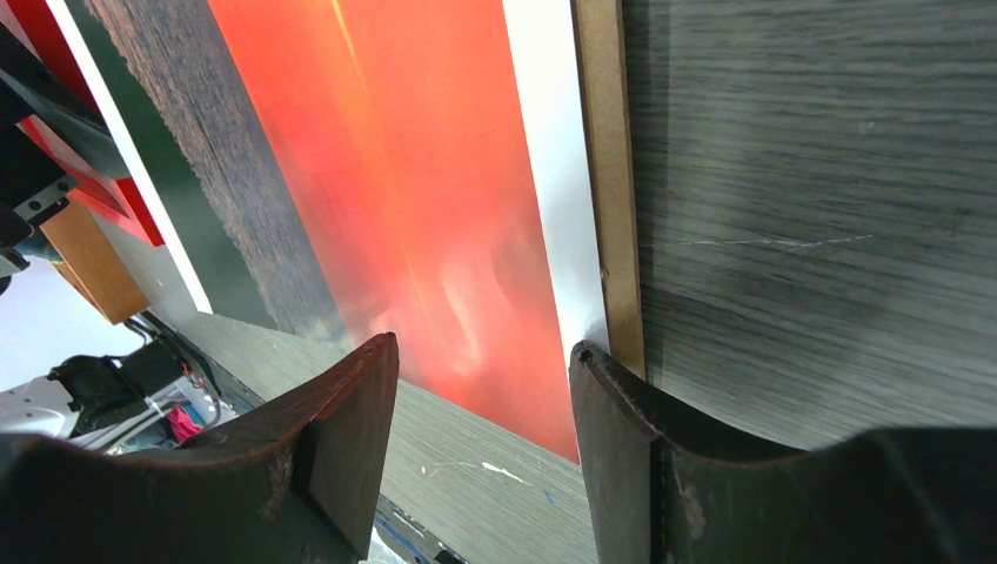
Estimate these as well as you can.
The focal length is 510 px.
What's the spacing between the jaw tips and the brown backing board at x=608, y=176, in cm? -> 6.4 cm
